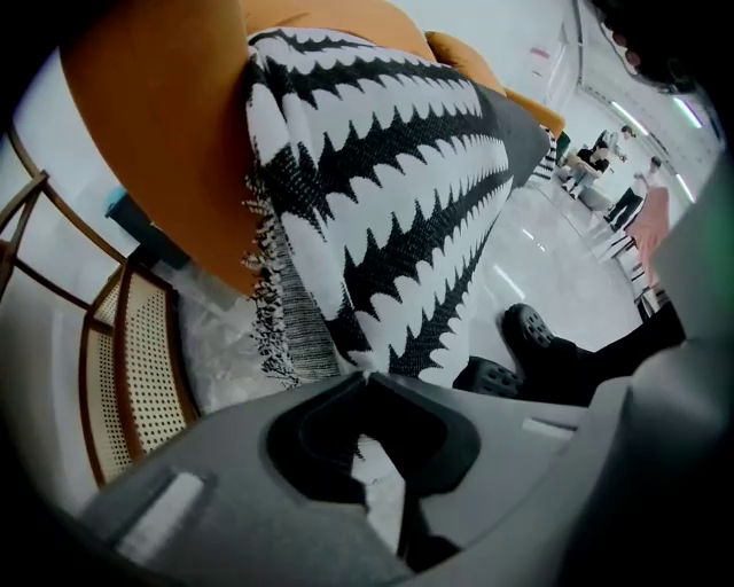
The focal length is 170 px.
Operator: what is distance of point <237, 399> to the camera
Robot: About 27.5 cm.
Operator: Depth reading at point <508, 216>?
Robot: About 59.2 cm.
Operator: Give me the range from the camera to point <228, 322>.
Robot: About 34.2 cm.
Operator: Depth estimate for point <232, 396>, please.
Robot: About 27.6 cm.
